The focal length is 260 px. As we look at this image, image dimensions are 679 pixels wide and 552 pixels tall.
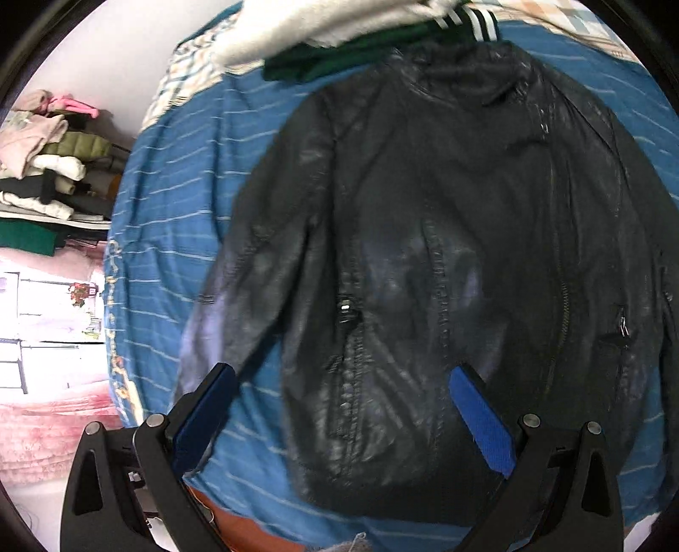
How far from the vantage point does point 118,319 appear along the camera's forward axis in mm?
430

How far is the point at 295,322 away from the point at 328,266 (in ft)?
0.203

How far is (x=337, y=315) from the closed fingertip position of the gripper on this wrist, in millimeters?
112

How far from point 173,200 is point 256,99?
227 millimetres

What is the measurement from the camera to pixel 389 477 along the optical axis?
0.690 feet

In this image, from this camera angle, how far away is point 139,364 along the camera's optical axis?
0.390 metres

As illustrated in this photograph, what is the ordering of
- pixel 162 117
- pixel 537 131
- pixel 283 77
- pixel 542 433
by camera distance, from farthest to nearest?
pixel 162 117 > pixel 283 77 > pixel 537 131 > pixel 542 433

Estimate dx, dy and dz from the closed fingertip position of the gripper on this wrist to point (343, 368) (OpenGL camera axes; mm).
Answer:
(3, -45, -106)

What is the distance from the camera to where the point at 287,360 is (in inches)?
9.78

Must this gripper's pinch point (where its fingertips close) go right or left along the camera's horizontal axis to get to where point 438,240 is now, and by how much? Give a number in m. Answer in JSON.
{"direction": "right", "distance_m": 0.085}

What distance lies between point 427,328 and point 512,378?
10.4cm

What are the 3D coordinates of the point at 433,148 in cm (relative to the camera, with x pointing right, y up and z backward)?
(8.9, 12.9, -21.6)

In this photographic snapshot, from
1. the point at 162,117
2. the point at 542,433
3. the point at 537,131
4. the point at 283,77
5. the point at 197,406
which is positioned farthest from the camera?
the point at 162,117

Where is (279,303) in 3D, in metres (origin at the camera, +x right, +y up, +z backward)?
(-0.058, -0.020, -0.244)

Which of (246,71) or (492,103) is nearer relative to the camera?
(492,103)

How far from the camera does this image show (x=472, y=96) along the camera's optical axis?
0.661 ft

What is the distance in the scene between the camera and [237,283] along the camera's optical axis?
0.259 m

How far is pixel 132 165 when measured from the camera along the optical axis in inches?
18.20

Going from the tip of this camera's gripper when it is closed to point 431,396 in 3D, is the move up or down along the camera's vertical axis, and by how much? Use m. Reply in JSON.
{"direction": "down", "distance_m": 0.070}

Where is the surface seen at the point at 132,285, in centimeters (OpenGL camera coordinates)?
(-43.9, -0.5, -42.5)

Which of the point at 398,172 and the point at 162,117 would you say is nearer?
the point at 398,172

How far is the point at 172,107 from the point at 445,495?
904 millimetres

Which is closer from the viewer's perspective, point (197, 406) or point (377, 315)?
point (197, 406)

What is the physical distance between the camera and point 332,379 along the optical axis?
0.238 meters

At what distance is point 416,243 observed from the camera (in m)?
0.217

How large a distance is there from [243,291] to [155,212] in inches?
13.50

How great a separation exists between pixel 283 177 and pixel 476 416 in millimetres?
262
